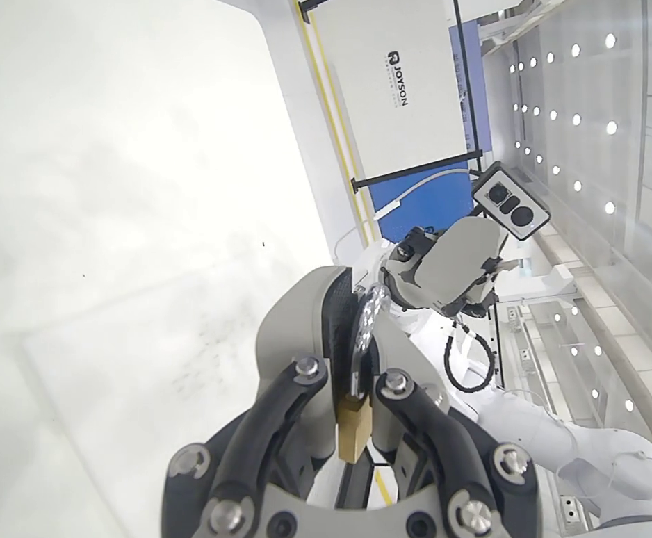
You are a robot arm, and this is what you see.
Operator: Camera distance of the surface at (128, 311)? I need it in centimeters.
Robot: 28 centimeters.
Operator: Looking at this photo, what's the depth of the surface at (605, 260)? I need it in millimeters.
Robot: 5062 millimeters.
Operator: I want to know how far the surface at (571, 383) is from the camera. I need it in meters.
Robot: 4.27 meters.
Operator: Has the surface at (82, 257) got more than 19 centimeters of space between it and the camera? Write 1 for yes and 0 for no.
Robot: 1
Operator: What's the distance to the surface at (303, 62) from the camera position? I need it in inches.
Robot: 106 inches.
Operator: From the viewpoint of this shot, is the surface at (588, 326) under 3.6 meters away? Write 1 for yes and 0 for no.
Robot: 0
